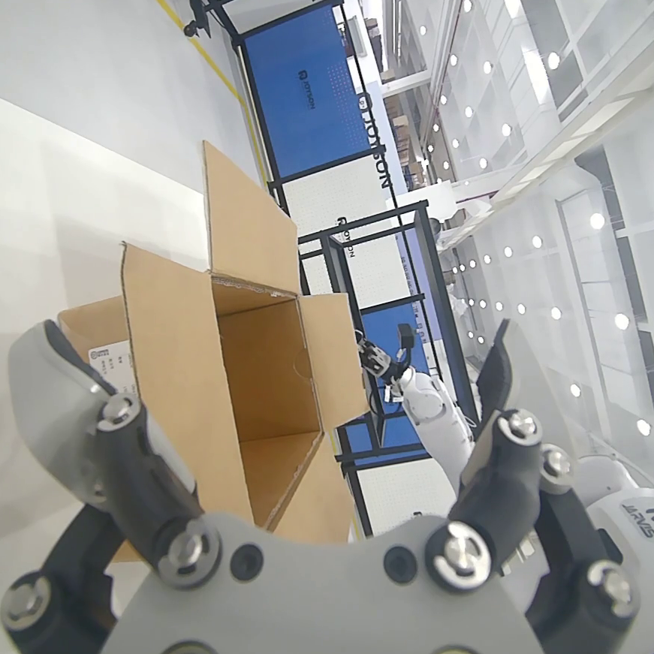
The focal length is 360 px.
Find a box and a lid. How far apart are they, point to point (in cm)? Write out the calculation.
Box: pixel (245, 370), depth: about 59.1 cm
Lid: pixel (328, 323), depth: about 62.7 cm
Difference across the image: about 15.6 cm
Depth difference = 62.7 - 59.1 = 3.6 cm
Distance = sqrt(difference across the image^2 + depth difference^2) = sqrt(15.6^2 + 3.6^2) = 16.0 cm
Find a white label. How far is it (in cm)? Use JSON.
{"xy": [111, 360], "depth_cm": 31.4}
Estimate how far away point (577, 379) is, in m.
5.06
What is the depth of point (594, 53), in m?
3.58
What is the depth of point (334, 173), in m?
3.32
